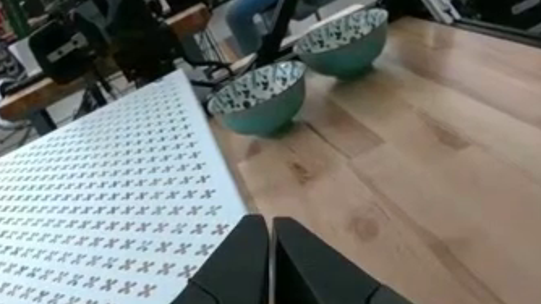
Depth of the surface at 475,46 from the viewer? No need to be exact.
0.60 m.
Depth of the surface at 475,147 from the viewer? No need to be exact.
0.43 m.
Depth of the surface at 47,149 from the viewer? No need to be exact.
0.39 m.
